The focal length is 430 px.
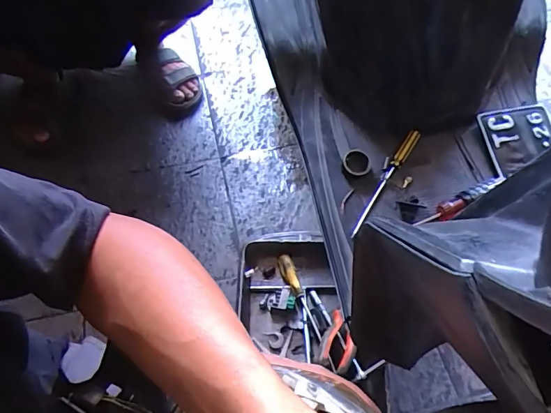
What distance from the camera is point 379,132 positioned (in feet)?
2.096

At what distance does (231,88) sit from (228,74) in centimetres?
7.6

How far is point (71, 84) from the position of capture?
1.046 m

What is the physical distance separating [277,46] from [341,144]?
177 millimetres

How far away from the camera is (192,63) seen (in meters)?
1.200

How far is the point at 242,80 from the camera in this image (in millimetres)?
1118

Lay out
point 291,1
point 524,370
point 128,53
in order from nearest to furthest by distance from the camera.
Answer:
point 524,370, point 291,1, point 128,53

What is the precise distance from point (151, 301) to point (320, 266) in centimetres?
58.9

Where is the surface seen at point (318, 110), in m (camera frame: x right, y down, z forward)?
(0.060, -0.134, 0.606)

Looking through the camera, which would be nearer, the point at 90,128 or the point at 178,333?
the point at 178,333

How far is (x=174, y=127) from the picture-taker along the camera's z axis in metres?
1.019

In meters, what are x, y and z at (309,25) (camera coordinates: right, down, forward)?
(0.048, -0.256, 0.613)

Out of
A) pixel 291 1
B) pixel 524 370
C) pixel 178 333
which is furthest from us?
pixel 291 1

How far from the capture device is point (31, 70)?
98.6 centimetres

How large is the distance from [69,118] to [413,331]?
0.921 m

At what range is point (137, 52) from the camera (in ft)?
3.531

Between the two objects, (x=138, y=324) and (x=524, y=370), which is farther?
(x=138, y=324)

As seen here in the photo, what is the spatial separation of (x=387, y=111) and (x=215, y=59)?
71.3 centimetres

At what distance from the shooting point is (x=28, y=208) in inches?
11.18

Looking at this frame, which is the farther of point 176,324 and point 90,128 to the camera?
point 90,128

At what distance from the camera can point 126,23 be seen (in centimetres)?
96.0

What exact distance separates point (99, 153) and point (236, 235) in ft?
1.282

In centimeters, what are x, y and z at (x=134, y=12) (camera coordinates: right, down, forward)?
(-28.3, -39.1, 87.0)
